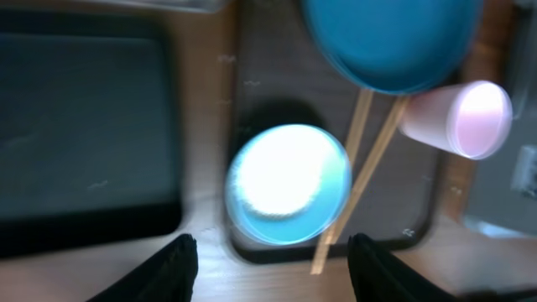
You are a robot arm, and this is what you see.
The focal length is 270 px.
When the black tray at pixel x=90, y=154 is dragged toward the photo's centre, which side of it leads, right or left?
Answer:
Right.
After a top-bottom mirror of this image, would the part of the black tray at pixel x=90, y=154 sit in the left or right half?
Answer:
Left.
